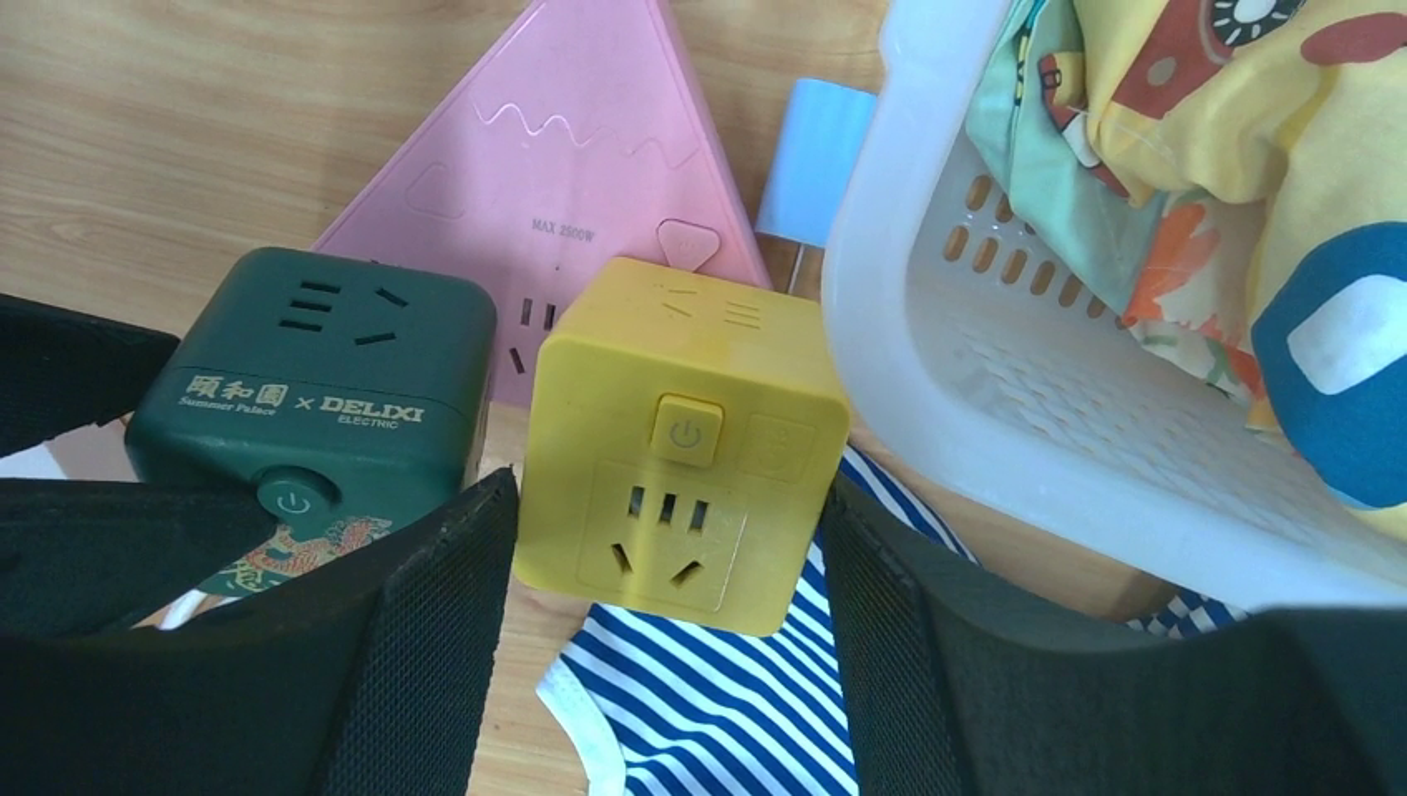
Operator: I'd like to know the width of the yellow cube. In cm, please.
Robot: The yellow cube has a width of 5.7 centimeters.
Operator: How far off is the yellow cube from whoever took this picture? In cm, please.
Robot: By my estimate, the yellow cube is 12.7 centimeters from the camera.
